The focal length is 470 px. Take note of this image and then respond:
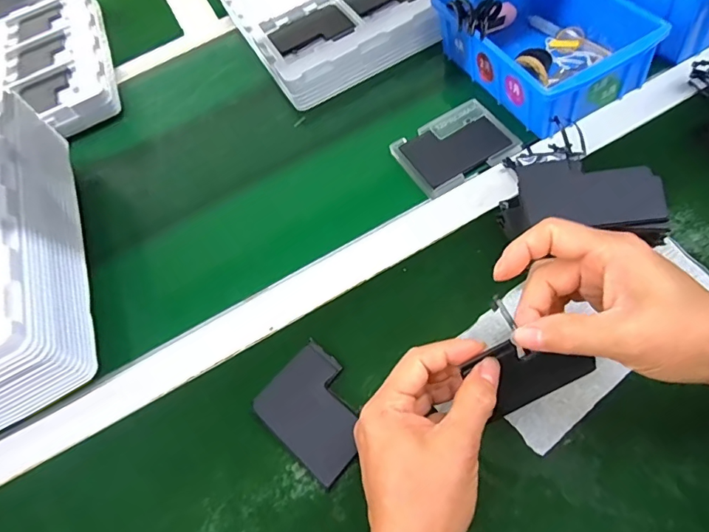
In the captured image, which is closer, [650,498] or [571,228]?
[571,228]

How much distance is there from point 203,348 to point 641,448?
1.094ft

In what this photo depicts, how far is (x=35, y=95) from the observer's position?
620mm

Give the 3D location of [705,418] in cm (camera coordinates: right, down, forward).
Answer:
(22.3, 9.7, 27.7)

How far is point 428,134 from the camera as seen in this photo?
460mm

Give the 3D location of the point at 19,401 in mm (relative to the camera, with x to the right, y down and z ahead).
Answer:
(-236, 97, 367)

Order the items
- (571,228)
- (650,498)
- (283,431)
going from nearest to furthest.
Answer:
(571,228), (650,498), (283,431)

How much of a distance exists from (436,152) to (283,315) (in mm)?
207

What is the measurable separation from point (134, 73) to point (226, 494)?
1.807ft

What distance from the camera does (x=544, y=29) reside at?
49.5cm

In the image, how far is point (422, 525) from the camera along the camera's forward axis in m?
0.222

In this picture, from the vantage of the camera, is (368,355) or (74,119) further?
(74,119)

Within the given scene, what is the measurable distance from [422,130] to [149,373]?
0.329m

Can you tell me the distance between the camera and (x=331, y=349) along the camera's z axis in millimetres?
371

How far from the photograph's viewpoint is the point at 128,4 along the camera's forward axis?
755 millimetres

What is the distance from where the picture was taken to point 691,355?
0.206m

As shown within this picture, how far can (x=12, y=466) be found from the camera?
0.409m

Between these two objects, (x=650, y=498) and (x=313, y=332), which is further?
(x=313, y=332)

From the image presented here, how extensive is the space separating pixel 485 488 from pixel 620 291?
0.507 feet

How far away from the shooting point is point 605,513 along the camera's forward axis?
0.269 meters

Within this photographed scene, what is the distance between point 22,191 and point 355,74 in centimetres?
32.7

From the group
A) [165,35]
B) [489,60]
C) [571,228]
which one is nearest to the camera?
[571,228]

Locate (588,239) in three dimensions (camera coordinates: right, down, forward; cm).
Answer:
(12.3, -1.4, 23.5)
